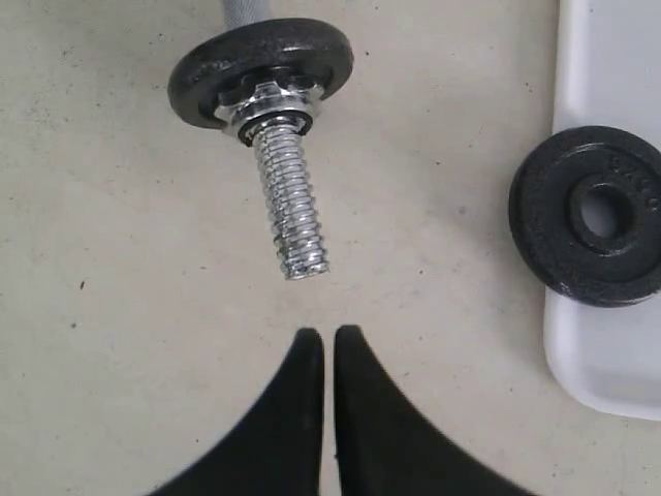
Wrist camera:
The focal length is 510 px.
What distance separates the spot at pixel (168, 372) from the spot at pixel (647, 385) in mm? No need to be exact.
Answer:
250
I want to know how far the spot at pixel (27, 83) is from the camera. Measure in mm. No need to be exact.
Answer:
322
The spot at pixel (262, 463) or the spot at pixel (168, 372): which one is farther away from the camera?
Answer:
spot at pixel (168, 372)
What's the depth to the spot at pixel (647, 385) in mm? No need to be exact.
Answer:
261
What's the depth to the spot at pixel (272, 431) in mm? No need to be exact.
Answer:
75
